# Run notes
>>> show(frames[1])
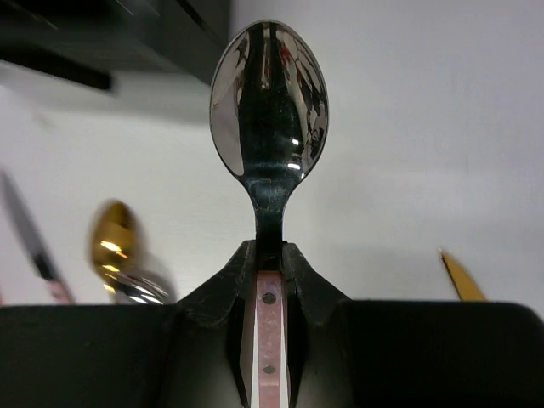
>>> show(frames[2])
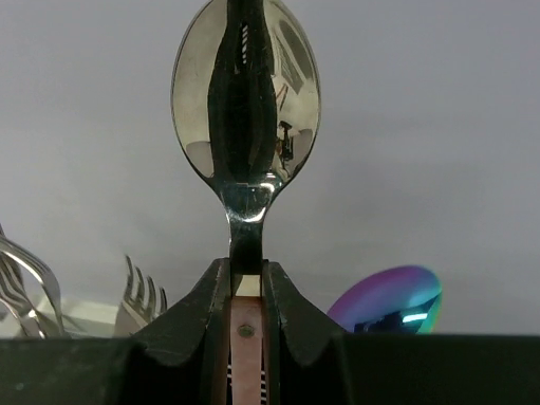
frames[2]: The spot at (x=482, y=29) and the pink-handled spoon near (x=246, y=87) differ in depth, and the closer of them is the pink-handled spoon near (x=246, y=87).
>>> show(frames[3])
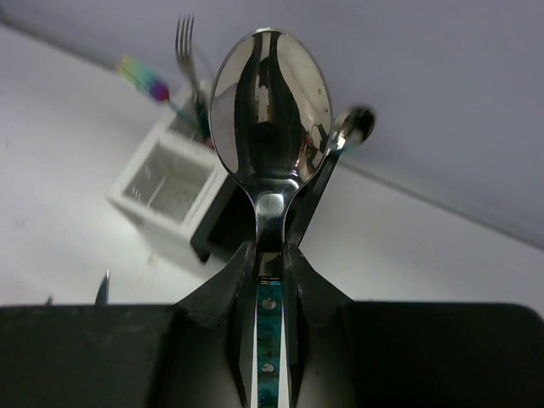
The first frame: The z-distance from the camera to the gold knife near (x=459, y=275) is 10.1 inches.
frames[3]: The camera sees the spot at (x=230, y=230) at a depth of 15.3 inches.
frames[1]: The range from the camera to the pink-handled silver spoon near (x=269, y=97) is 3.8 inches.
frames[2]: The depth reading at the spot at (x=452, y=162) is 8.8 inches.
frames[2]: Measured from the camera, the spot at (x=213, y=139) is 4.1 inches away.
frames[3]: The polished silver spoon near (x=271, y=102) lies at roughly 4.6 inches from the camera.
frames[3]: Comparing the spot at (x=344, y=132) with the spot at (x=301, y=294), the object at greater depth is the spot at (x=344, y=132).
